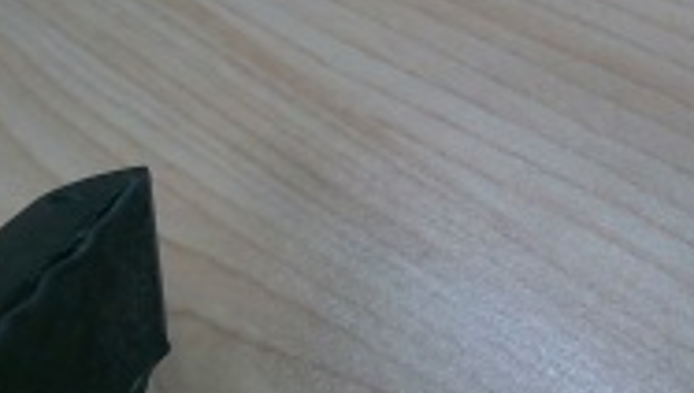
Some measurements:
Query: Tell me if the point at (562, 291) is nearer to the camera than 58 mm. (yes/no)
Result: No
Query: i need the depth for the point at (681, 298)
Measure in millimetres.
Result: 108
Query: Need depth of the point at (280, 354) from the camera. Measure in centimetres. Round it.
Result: 12
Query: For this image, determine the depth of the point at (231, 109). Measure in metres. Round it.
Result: 0.13
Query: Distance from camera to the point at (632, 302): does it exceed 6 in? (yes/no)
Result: No
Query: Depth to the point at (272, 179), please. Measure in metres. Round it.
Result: 0.13
